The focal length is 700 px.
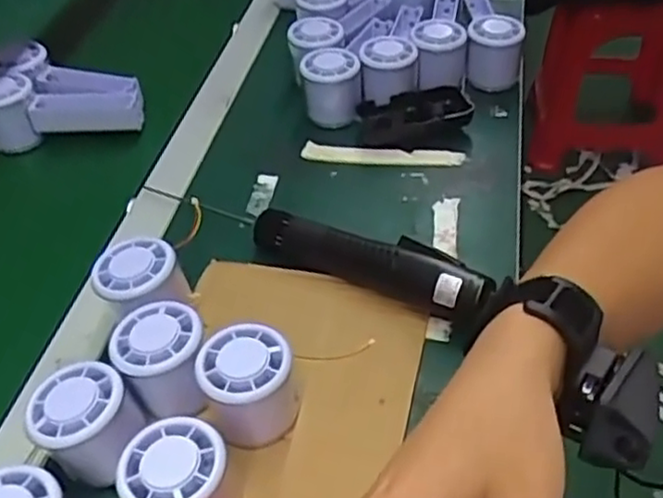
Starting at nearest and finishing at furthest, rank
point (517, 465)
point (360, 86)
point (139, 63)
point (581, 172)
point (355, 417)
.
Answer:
point (517, 465) < point (355, 417) < point (360, 86) < point (139, 63) < point (581, 172)

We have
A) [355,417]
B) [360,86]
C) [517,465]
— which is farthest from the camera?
[360,86]

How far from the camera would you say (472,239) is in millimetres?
571

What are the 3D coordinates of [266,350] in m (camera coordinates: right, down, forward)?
(-0.039, 0.061, 0.428)

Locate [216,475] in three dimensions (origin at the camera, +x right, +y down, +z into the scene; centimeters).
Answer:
(-6.0, 12.0, 37.5)

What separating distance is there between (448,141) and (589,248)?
0.271m

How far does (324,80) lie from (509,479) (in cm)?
46.8

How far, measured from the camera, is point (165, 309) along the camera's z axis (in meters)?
0.457

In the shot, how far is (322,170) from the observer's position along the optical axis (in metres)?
0.646

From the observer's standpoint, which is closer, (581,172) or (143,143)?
(143,143)

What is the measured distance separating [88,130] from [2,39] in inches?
15.85

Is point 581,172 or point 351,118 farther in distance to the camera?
point 581,172

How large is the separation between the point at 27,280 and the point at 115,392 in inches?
16.22

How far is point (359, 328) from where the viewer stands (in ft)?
1.642

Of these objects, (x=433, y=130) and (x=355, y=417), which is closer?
(x=355, y=417)

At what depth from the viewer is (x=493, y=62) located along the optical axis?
27.28 inches

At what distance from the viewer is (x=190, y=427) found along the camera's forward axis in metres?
0.395

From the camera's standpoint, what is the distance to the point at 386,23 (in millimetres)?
732

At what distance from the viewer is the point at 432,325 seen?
513 millimetres

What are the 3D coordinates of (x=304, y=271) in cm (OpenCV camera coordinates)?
(-2.0, 1.8, 54.6)

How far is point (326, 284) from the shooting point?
53.9cm

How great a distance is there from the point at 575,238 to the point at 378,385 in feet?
0.527

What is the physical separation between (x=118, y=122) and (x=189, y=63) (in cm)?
31.6
